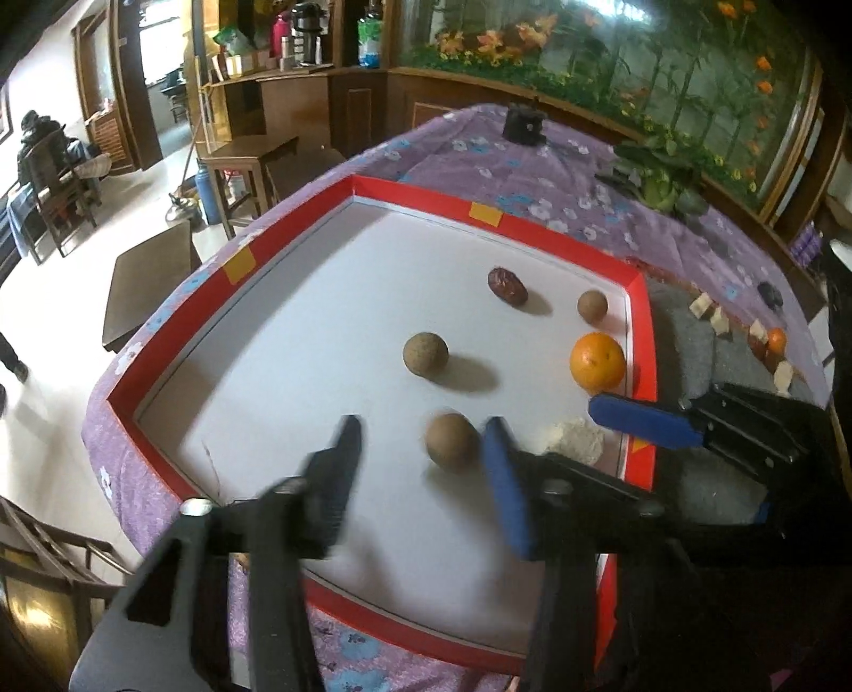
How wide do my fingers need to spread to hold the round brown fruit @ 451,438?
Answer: About 0.9 inches
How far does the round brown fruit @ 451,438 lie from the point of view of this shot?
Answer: About 5.0 inches
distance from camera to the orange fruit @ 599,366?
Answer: About 6.0 inches
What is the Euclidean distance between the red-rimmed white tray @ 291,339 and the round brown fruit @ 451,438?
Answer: About 4.2 inches
